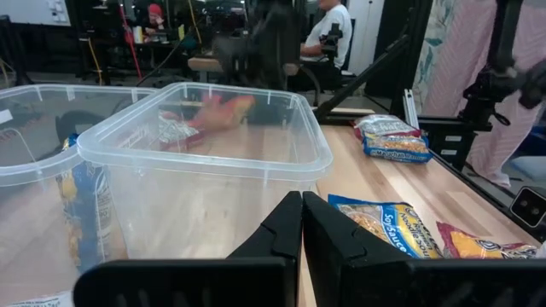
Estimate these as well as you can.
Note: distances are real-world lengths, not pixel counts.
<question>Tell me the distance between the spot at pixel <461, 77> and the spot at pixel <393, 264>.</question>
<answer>362.1 cm</answer>
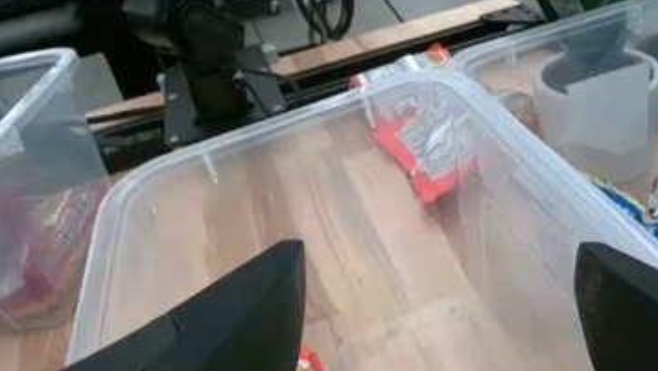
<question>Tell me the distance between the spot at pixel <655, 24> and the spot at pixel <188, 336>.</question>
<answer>38.0 cm</answer>
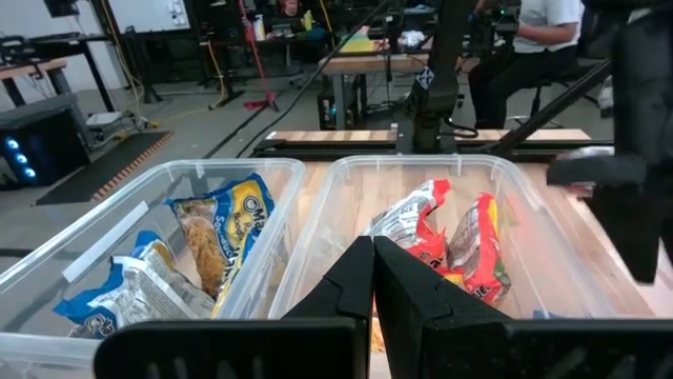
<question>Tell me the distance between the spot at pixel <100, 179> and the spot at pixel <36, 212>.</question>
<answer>50.2 cm</answer>
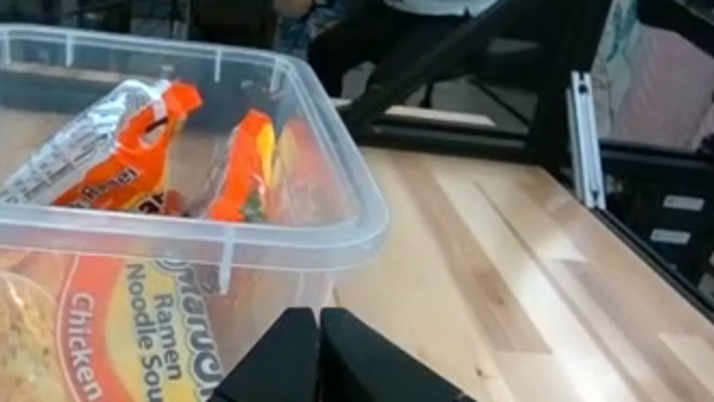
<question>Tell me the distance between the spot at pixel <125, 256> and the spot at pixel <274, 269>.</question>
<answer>4.3 cm</answer>
